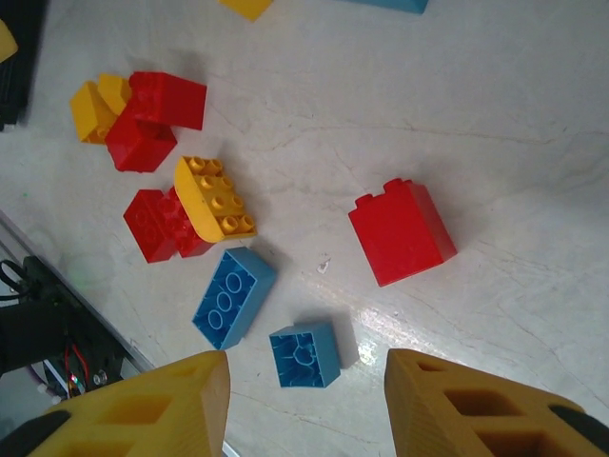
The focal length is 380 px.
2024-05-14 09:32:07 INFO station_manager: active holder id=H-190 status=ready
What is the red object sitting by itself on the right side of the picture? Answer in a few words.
A toy building brick
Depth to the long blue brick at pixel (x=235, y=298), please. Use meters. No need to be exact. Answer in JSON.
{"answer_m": 0.24}
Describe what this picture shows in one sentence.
Red, yellow and blue toy building bricks are scattered on a pale, marked surface, with two yellow gripper fingers reaching in from the bottom of the view.
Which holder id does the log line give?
The holder id in the log line is H-190.
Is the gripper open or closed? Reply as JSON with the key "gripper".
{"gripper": "open"}
